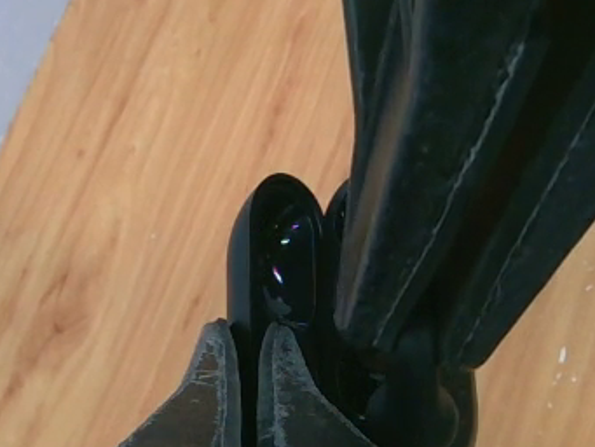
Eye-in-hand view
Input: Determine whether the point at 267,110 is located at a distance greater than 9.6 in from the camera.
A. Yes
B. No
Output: A.
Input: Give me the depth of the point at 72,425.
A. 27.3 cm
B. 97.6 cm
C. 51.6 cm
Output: C.
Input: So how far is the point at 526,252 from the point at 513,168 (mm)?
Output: 11 mm
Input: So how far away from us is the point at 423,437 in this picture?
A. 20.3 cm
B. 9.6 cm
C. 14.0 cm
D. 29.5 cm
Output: C.
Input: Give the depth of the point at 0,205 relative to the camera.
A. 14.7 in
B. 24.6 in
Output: B.
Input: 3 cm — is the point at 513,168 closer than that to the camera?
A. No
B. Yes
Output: A.
